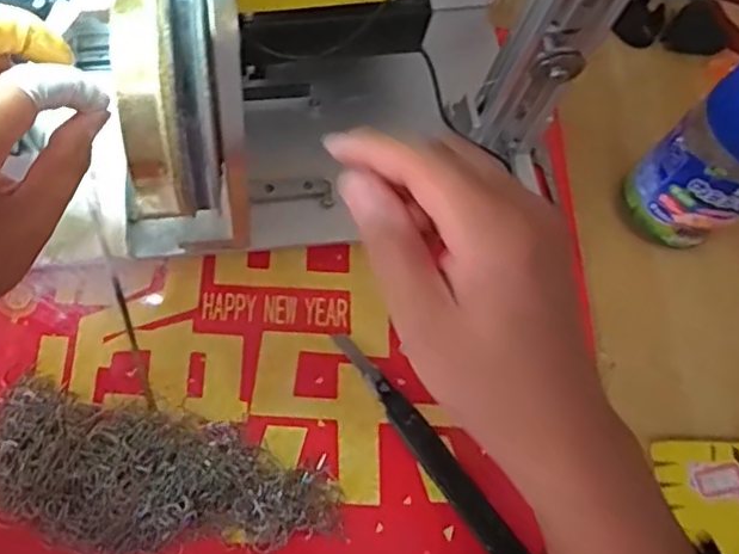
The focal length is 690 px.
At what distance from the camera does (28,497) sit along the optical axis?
0.377m

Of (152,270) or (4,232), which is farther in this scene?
(152,270)

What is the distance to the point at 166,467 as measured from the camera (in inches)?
15.24

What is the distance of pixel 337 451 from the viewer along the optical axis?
0.422m

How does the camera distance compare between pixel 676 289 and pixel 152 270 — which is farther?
pixel 676 289

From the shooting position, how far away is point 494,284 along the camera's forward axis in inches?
10.10

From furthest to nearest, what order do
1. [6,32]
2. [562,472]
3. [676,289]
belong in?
[676,289] > [562,472] > [6,32]

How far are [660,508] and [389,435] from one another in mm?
158

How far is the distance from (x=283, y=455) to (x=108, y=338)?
0.422 feet

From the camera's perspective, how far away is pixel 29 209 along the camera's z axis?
0.892 ft

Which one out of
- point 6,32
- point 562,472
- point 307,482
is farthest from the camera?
point 307,482

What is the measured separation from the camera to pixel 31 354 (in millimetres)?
409

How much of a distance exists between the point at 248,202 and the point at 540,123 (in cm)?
18.7

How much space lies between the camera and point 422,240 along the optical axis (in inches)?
10.68

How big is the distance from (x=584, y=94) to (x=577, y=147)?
4.4cm

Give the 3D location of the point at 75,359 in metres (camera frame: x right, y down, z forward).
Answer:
(-0.182, 0.052, 0.411)

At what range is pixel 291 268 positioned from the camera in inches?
17.84

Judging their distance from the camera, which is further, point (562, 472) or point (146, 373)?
point (146, 373)

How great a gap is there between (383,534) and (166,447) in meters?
0.132

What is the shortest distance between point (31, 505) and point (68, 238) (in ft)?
0.509

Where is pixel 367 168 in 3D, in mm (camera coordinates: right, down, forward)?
(-2, -44, 280)

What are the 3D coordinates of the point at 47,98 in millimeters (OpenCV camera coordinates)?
(-130, -71, 256)

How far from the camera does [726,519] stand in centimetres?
43.1
